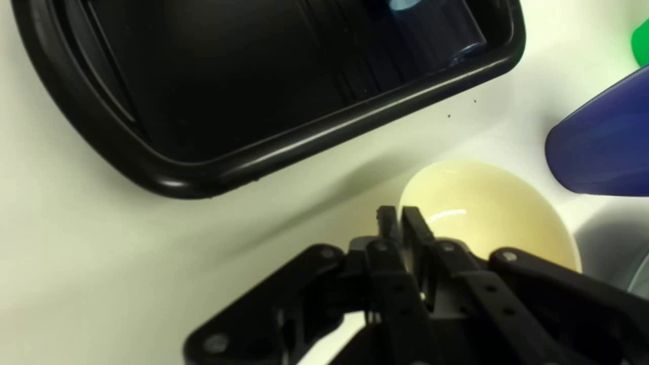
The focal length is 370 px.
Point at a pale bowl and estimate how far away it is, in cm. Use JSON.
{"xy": [487, 208], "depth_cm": 18.8}
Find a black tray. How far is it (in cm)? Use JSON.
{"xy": [304, 145], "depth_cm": 16.7}
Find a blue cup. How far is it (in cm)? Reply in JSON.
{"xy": [603, 144], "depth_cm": 20.3}
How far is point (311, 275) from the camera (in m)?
0.11
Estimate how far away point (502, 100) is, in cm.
24.5
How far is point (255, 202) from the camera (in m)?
0.18
